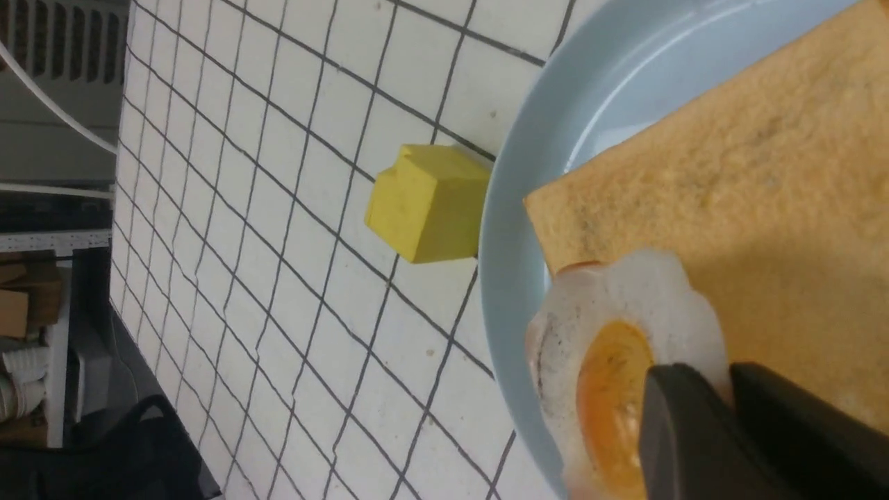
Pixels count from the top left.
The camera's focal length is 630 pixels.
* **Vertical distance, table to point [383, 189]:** 1.4 in.
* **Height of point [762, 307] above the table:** 0.8 in.
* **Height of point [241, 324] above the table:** 0.0 in.
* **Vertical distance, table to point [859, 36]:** 0.8 in.
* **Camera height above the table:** 7.4 in.
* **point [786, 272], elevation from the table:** 0.8 in.
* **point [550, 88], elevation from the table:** 0.7 in.
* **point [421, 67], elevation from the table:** 0.0 in.
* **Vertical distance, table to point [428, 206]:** 1.4 in.
